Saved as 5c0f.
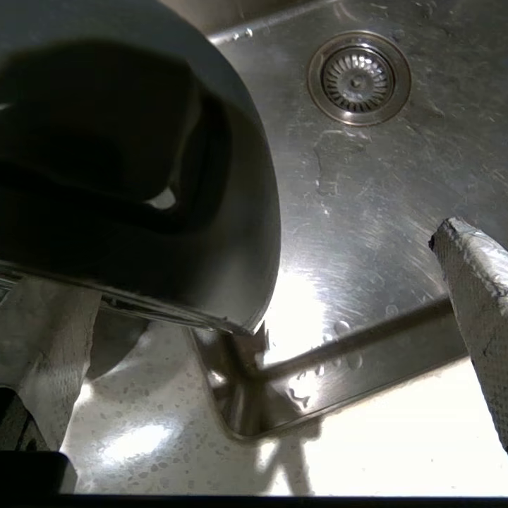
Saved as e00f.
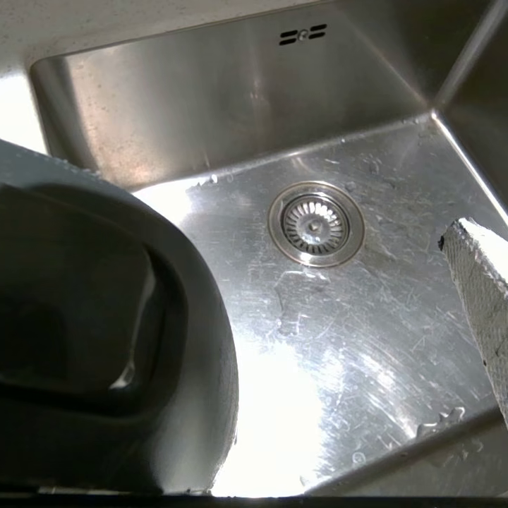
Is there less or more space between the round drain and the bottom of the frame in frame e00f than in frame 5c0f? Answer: less
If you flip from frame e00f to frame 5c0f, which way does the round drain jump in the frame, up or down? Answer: up
